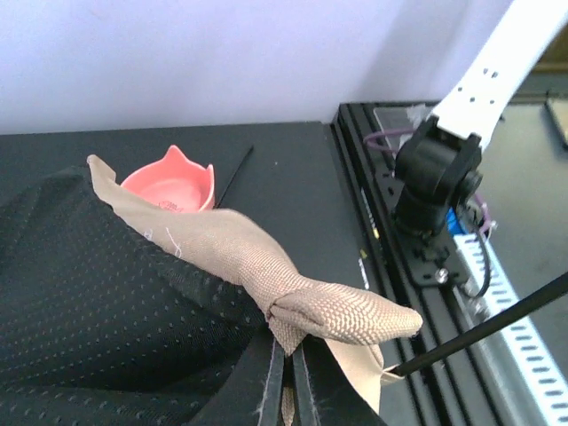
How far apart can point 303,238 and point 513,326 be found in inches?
10.18

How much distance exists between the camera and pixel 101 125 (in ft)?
2.177

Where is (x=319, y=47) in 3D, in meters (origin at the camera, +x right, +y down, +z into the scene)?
(0.059, -0.287, 0.591)

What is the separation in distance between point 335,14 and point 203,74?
0.789 ft

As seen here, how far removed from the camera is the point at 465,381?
34.4 centimetres

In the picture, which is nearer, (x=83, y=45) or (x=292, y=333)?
(x=292, y=333)

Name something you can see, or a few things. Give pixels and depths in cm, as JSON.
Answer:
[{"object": "pink bowl", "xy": [173, 182], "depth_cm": 50.6}, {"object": "tan canvas", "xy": [328, 311], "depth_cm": 7.6}]

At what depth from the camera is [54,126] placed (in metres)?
0.658

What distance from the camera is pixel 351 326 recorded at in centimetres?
7.5

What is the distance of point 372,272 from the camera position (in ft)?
1.438

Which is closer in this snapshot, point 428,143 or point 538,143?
point 428,143

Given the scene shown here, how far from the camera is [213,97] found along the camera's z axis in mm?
641

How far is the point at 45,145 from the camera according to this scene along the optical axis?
0.580 m

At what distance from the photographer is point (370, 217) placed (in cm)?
50.1

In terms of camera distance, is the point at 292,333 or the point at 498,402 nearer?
the point at 292,333

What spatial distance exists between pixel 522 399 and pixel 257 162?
44.3 cm

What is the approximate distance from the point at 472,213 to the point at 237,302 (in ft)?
1.511

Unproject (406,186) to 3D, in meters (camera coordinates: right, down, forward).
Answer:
(0.146, -0.035, 0.418)
